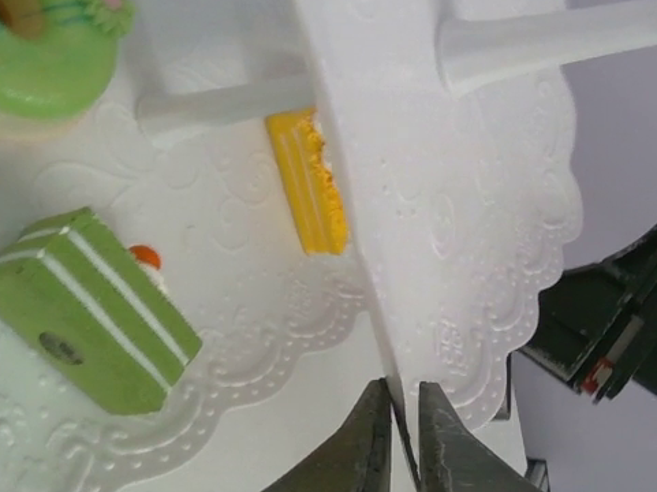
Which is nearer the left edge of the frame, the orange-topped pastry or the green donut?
the green donut

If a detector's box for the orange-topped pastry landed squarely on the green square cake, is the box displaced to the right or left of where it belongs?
left

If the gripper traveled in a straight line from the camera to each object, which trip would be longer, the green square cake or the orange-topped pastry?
the orange-topped pastry

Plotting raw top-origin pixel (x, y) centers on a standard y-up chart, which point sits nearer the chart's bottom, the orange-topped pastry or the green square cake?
the orange-topped pastry

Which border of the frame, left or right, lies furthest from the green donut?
right

